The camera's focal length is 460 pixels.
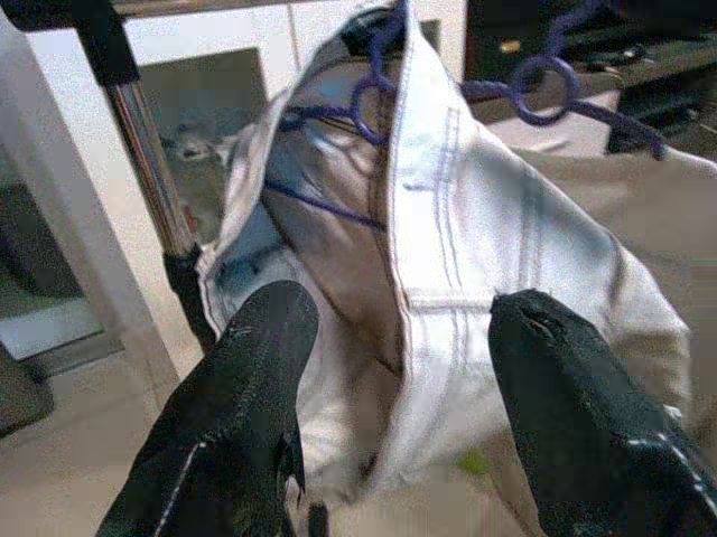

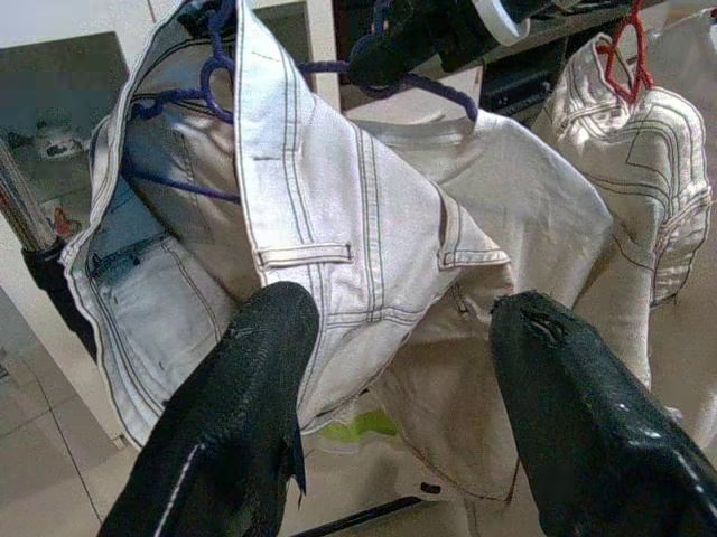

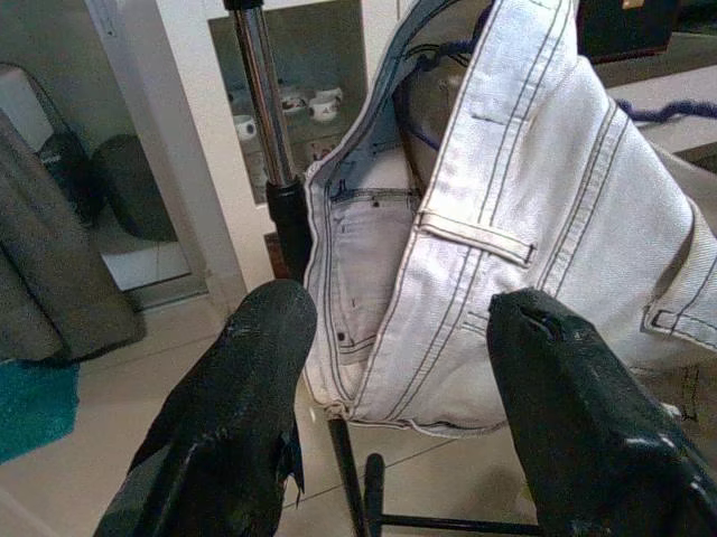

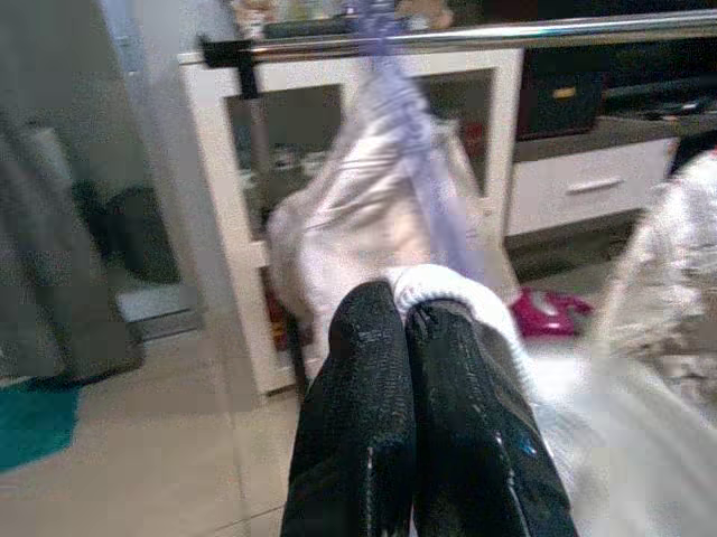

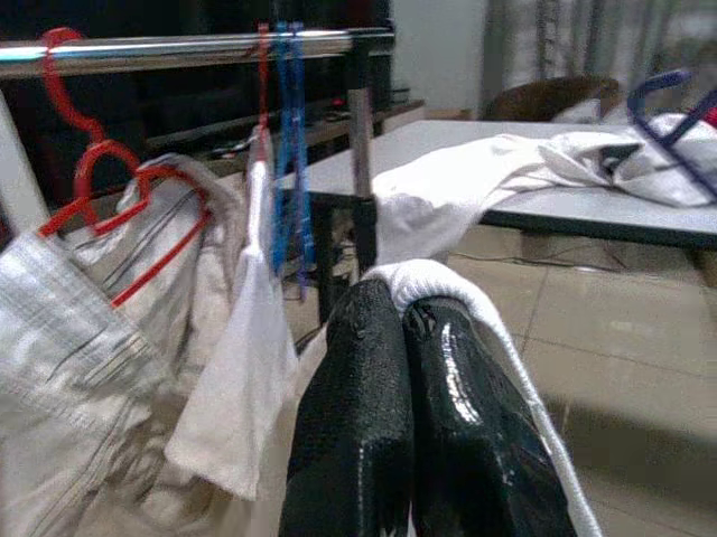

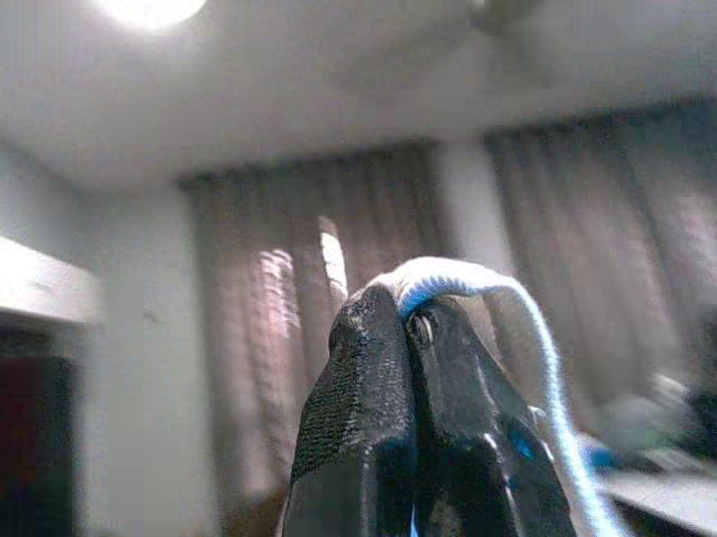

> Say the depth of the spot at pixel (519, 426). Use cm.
6.1
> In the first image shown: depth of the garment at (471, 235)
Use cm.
24.1
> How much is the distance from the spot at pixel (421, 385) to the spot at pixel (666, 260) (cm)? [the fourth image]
41.8
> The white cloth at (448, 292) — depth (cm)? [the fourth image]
9.2
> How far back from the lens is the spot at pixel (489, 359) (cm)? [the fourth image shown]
7.2
